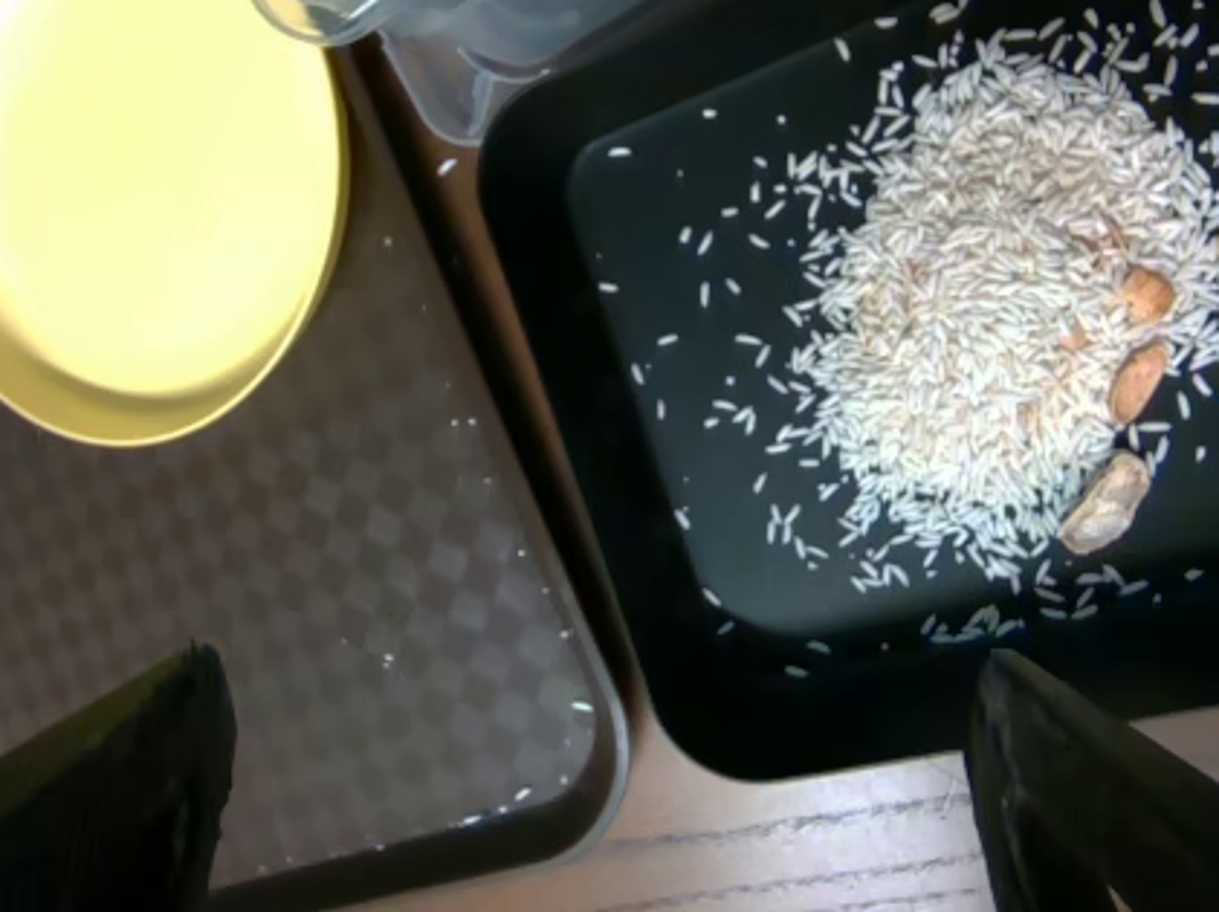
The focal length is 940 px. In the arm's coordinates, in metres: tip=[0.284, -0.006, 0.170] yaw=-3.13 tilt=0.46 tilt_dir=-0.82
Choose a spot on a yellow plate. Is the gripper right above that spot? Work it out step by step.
Yellow plate: at (123, 131)
Going straight down, the gripper lands at: (793, 454)
Gap right in the image: about -0.228 m
Gap up in the image: about 0.099 m
Image right, in the arm's axes = (cos(yaw), sin(yaw)) = (cos(-3.13), sin(-3.13)) = (-1.000, -0.012)
Image up, in the arm's axes = (-sin(yaw), cos(yaw)) = (0.012, -1.000)
Move = gap right * image right + gap up * image up = -0.228 * (-1.000, -0.012) + 0.099 * (0.012, -1.000) = (0.229, -0.096) m
Target = tip + move = (0.284, -0.006) + (0.229, -0.096) = (0.513, -0.102) m
Distance to move = sqrt(0.229^2 + (-0.096)^2) = 0.248 m
Lined up (within 0.02 m)? 0.248 >= 0.02, so no
